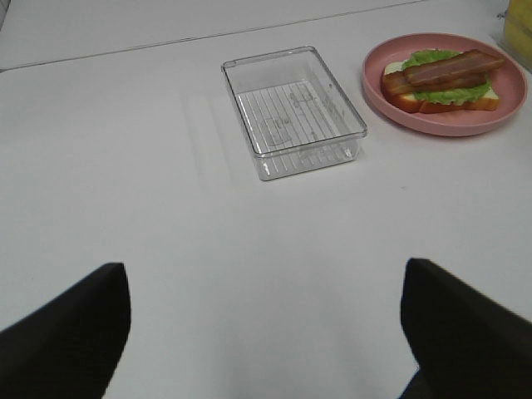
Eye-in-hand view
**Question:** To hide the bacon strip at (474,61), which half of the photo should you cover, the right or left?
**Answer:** Right.

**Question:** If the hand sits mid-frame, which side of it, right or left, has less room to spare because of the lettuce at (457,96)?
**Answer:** Right.

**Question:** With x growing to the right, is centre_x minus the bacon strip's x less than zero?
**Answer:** Yes.

